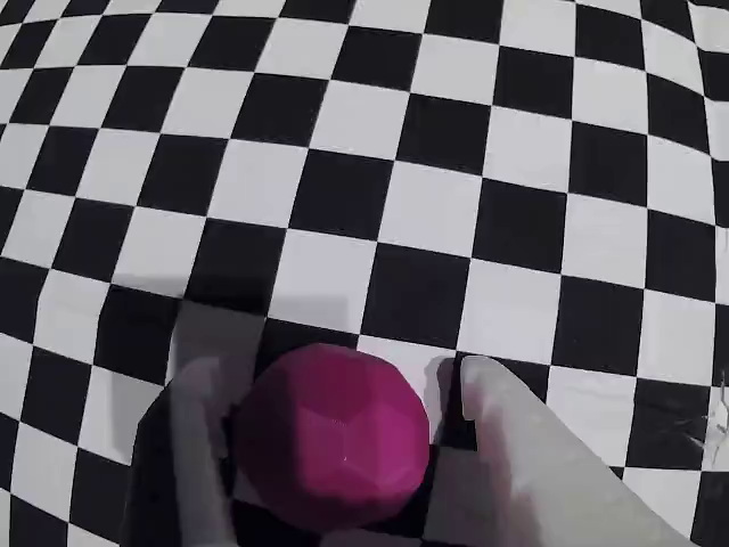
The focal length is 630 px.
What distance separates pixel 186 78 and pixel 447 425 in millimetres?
110

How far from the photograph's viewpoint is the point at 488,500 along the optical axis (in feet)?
0.39

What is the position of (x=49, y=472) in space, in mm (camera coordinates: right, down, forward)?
(-87, 49, 118)

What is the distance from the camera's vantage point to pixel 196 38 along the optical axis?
0.507ft

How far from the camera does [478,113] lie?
0.479 ft

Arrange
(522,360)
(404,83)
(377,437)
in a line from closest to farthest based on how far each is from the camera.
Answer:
(377,437) < (522,360) < (404,83)

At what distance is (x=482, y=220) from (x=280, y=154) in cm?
4.9

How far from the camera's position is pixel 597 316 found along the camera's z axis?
13.0 cm

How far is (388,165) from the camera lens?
0.14 meters

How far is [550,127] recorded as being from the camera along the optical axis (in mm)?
145

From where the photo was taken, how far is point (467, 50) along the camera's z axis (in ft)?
0.50

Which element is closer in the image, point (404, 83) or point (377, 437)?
point (377, 437)

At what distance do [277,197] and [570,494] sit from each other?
0.09 metres

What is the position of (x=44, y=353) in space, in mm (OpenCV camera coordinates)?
(-90, 21, 127)

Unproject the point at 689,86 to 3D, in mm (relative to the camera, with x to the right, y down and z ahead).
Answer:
(78, -51, 150)

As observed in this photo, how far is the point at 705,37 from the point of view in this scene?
0.16m

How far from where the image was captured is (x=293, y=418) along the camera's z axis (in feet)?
0.30

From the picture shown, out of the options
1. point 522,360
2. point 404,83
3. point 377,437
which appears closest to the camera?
point 377,437

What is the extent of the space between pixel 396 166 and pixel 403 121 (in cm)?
1.2

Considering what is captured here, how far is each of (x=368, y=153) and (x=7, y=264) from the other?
10.2cm

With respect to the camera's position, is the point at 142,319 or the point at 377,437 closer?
the point at 377,437
